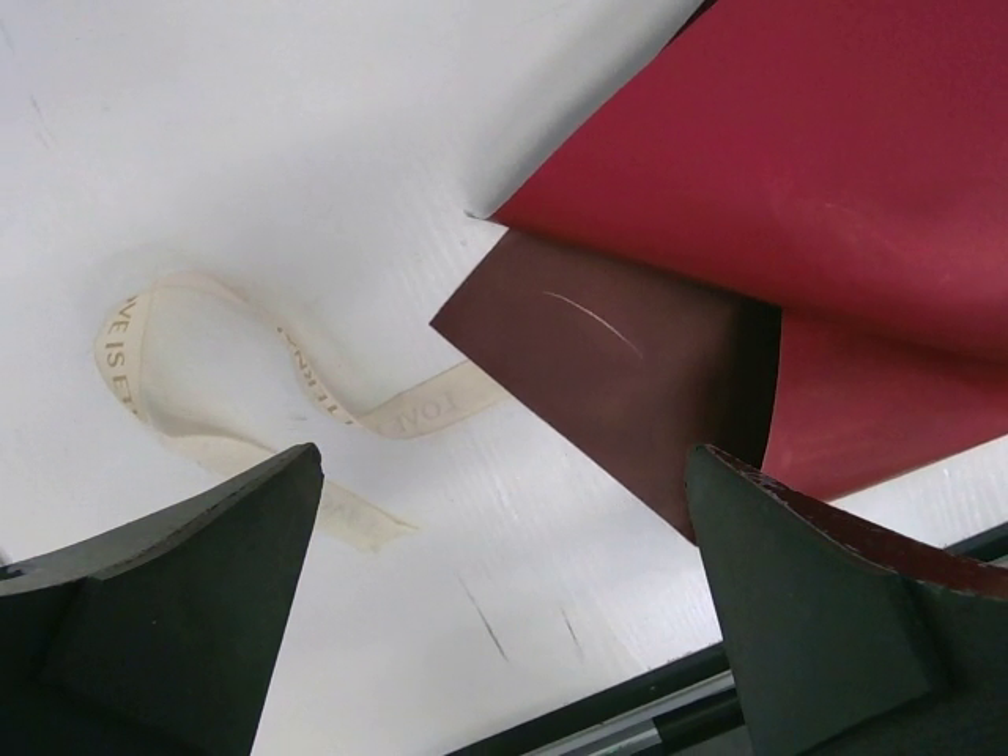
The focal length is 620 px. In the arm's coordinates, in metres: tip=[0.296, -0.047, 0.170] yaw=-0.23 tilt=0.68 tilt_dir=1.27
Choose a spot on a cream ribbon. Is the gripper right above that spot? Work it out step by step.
Cream ribbon: pixel (463, 389)
Going straight down, the gripper lands at: (485, 357)
Error right in the image ≈ -0.011 m
Error up in the image ≈ -0.016 m
Image right, in the arm's axes = (cos(yaw), sin(yaw)) = (cos(-0.23), sin(-0.23)) = (0.974, -0.228)
Image up, in the arm's axes = (-sin(yaw), cos(yaw)) = (0.228, 0.974)
Move = error right * image right + error up * image up = -0.011 * (0.974, -0.228) + (-0.016) * (0.228, 0.974) = (-0.014, -0.013) m
Goal = tip + move = (0.296, -0.047) + (-0.014, -0.013) = (0.282, -0.060) m
Distance to move = sqrt((-0.014)^2 + (-0.013)^2) = 0.019 m
Lined up (within 0.02 m)? 0.019 < 0.02, so yes
